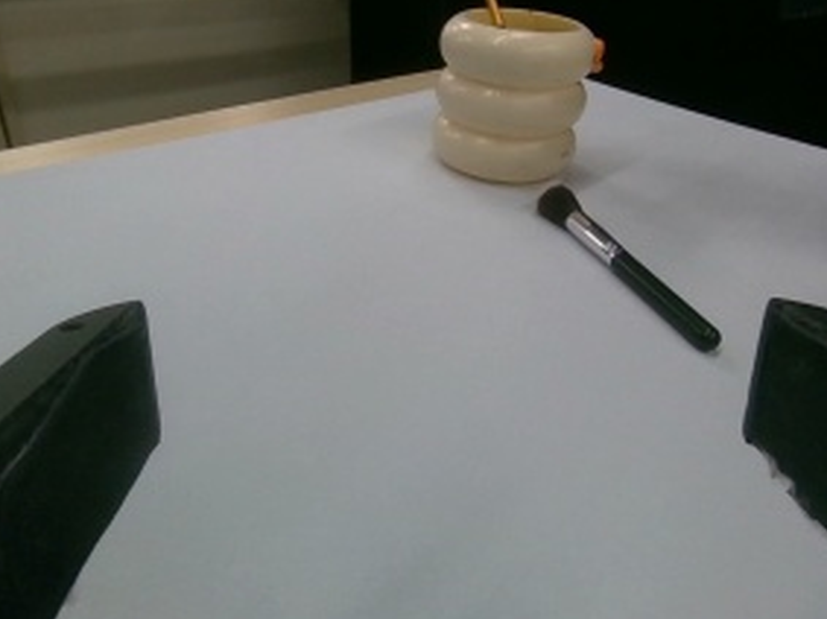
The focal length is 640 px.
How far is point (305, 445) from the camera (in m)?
0.228
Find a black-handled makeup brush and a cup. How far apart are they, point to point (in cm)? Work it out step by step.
Black-handled makeup brush: pixel (559, 208), depth ~ 38.2 cm
Cup: pixel (512, 97), depth ~ 39.8 cm
Difference in the image plane ~ 7.6 cm
Depth difference = 39.8 - 38.2 = 1.6 cm
Straight-line distance = sqrt(difference in the image plane**2 + depth difference**2) = sqrt(7.6**2 + 1.6**2) = 7.8 cm
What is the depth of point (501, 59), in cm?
38.7
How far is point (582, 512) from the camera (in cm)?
21.2
